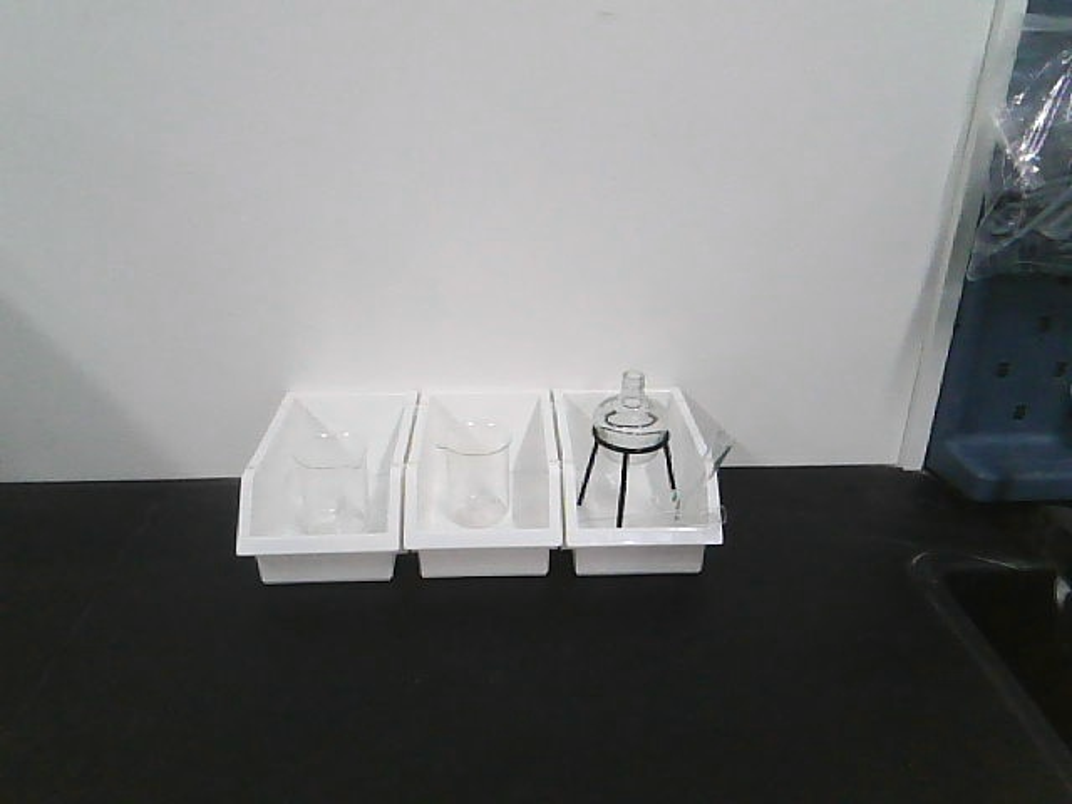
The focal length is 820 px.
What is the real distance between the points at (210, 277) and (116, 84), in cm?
21.0
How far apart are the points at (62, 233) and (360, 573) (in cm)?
49.0
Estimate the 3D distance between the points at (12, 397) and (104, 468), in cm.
12.8
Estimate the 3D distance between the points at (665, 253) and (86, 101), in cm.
62.7
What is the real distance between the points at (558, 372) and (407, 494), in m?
0.26
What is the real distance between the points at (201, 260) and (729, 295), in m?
0.60
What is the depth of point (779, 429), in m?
1.03
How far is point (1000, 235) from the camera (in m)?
0.84
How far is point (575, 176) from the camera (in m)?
0.89
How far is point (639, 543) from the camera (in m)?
0.81
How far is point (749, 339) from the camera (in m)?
0.97
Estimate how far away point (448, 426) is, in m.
0.99
